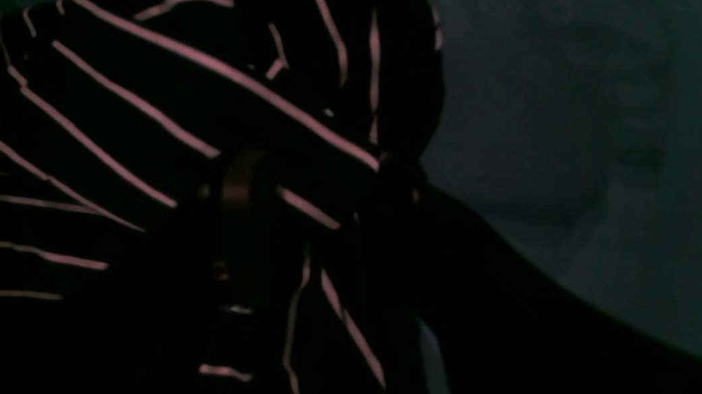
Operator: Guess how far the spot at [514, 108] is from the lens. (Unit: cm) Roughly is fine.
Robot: It's 15 cm away.
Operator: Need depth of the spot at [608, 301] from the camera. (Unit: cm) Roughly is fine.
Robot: About 14 cm.
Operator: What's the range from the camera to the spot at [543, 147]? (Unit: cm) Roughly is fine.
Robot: 15 cm.
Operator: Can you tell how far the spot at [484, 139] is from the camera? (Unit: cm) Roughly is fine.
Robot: Approximately 15 cm.
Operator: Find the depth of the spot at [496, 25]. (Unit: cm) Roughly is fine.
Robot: It's 15 cm away.
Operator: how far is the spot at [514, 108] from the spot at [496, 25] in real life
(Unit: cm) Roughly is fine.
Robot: That's roughly 3 cm.
